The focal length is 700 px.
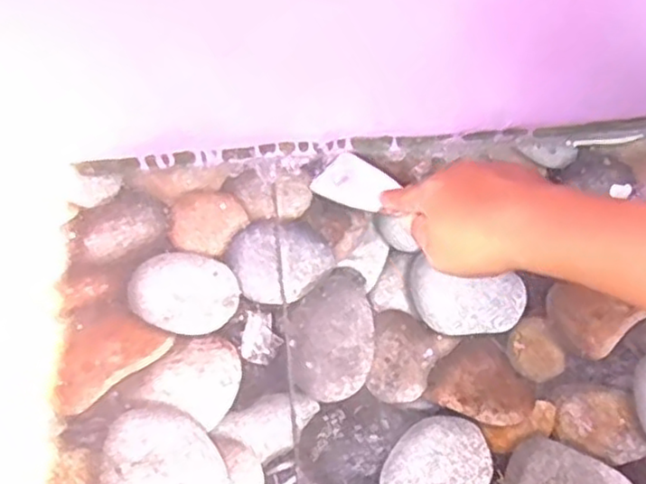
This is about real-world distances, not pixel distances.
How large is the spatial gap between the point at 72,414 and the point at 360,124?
318 millimetres

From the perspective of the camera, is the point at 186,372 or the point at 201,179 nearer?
the point at 186,372

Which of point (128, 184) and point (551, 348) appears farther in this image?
point (128, 184)

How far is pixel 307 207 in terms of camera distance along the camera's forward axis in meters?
0.592

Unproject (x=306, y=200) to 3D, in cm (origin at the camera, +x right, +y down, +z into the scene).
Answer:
(-1.4, -3.6, 59.5)

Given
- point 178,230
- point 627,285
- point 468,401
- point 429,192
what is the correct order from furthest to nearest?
point 178,230 > point 468,401 > point 429,192 > point 627,285

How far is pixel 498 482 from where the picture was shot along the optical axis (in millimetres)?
500

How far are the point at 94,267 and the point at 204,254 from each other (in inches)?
3.47

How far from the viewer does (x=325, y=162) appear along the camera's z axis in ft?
2.005

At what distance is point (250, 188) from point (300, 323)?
13.0 centimetres

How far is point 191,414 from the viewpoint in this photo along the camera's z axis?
52.6 centimetres

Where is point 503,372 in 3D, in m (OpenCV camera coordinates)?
(0.139, 0.100, 0.531)

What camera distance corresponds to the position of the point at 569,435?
0.512 meters

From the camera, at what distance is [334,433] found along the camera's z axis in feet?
1.699

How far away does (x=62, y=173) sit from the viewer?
61.6 cm

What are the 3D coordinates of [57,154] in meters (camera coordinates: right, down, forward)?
(-0.228, -0.075, 0.618)

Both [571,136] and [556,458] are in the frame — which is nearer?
[556,458]

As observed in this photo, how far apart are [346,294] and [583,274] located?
231 mm

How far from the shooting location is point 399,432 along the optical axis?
0.518m

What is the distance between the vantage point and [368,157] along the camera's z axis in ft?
1.999

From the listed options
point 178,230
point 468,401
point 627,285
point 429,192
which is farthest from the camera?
point 178,230

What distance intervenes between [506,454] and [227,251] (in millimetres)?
269

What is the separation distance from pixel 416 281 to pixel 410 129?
0.131 m
